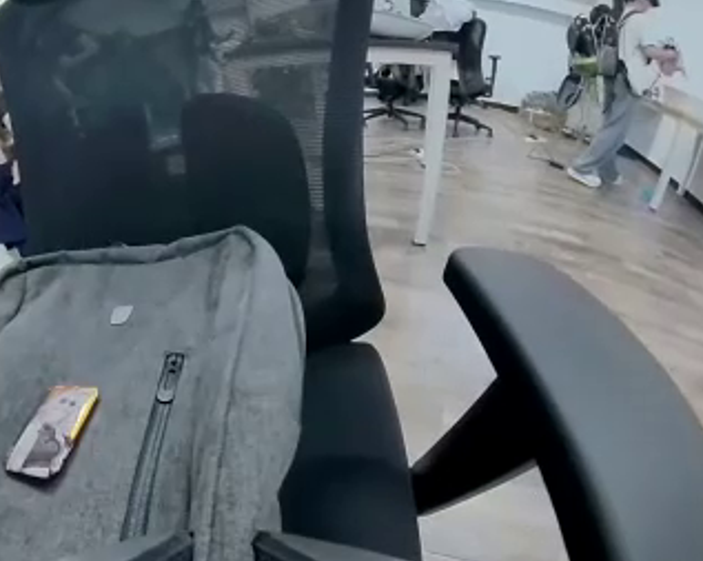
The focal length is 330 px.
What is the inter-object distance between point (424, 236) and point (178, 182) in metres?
1.314

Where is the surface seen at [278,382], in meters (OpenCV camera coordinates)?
(-0.030, 0.043, 0.138)

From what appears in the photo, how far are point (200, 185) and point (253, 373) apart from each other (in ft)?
0.993

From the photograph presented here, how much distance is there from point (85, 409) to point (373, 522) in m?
0.239

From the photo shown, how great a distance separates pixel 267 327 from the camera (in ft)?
0.541

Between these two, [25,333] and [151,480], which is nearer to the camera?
[151,480]

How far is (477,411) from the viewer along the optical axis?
0.234m

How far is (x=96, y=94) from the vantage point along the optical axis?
0.323 m

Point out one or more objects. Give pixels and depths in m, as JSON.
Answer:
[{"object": "bag", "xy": [107, 393], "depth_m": 0.151}]

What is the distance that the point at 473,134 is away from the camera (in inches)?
138.85

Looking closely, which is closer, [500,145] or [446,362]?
[446,362]

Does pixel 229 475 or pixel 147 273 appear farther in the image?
pixel 147 273

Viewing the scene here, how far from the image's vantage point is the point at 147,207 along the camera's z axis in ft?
1.174

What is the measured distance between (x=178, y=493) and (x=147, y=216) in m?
0.348

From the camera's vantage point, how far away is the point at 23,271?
0.693 feet

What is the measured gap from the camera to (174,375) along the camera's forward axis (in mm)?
168

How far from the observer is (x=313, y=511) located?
24.0 centimetres

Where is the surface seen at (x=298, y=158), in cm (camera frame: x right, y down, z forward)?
(-5.2, -13.4, 37.6)
